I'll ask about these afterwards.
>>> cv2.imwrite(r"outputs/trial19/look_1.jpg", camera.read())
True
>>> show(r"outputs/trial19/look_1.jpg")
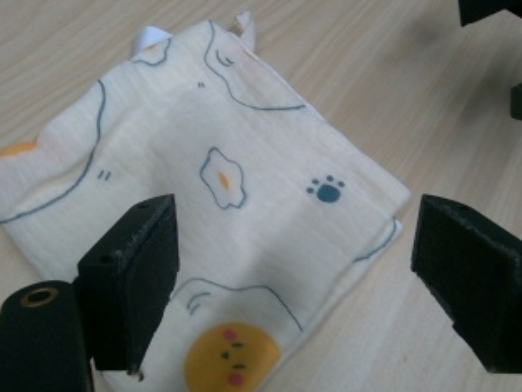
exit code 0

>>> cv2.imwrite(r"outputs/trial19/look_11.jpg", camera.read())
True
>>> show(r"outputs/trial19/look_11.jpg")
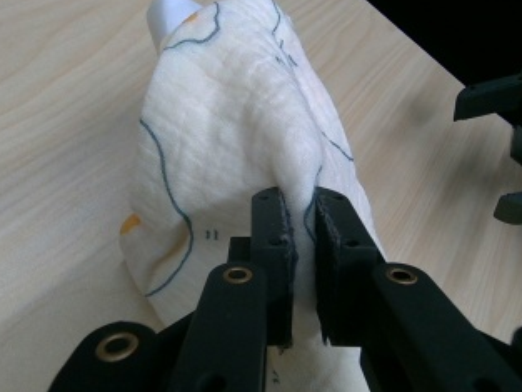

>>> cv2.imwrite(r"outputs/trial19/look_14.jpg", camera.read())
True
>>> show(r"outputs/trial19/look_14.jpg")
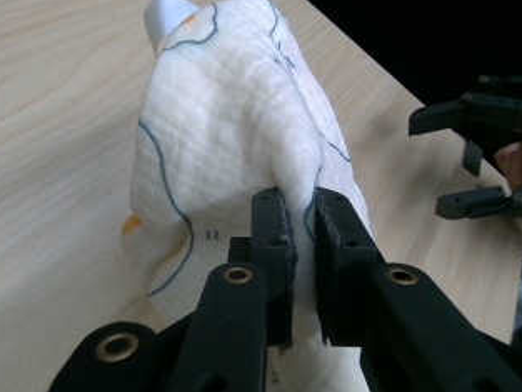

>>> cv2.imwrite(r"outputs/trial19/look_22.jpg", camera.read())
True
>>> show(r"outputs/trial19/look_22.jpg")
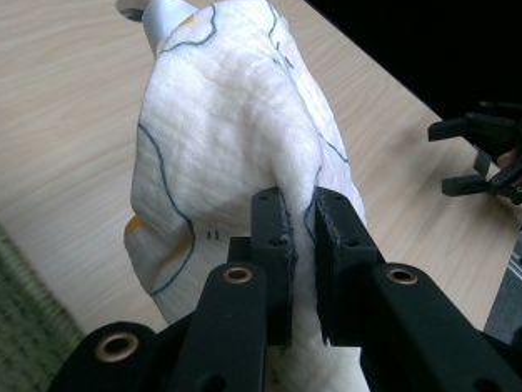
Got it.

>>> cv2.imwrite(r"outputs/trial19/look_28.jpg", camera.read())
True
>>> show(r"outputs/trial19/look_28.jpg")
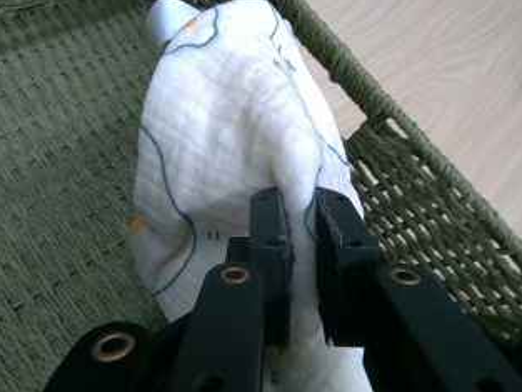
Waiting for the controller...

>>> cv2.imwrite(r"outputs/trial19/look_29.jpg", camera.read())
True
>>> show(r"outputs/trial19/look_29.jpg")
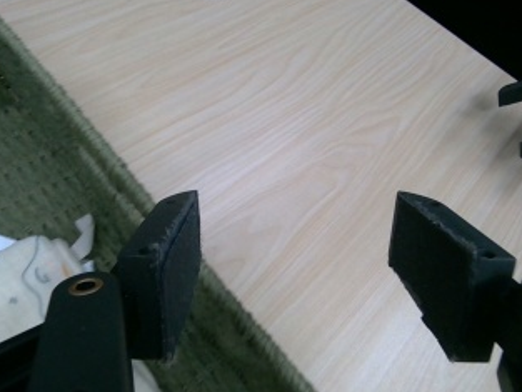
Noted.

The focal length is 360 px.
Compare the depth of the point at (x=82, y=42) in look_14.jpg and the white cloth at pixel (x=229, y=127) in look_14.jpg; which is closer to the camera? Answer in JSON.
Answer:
{"result": "white cloth at pixel (x=229, y=127) in look_14.jpg"}
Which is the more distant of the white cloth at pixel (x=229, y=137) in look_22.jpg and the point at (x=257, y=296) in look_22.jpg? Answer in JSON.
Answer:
{"result": "white cloth at pixel (x=229, y=137) in look_22.jpg"}
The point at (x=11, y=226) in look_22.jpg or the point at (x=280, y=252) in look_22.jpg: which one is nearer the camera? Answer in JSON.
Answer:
{"result": "point at (x=280, y=252) in look_22.jpg"}
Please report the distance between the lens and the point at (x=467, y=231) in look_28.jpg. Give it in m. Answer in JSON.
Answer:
{"result_m": 0.174}
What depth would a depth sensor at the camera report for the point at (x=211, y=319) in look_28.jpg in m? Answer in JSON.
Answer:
{"result_m": 0.060}
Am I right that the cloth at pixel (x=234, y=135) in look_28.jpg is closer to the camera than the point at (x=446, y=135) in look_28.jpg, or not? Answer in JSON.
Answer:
{"result": true}
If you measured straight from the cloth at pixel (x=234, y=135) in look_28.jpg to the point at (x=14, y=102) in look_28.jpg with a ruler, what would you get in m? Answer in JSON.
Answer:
{"result_m": 0.204}
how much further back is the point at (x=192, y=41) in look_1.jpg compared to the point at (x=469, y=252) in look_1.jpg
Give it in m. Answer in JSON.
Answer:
{"result_m": 0.120}
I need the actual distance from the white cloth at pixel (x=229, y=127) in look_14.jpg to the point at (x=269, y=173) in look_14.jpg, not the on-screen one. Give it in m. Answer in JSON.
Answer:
{"result_m": 0.020}
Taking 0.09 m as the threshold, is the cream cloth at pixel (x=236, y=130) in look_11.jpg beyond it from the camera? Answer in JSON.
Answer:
{"result": true}
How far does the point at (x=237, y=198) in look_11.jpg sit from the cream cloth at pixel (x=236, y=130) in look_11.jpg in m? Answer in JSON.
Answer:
{"result_m": 0.022}
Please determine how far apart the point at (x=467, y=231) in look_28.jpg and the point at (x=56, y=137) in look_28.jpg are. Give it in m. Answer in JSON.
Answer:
{"result_m": 0.253}
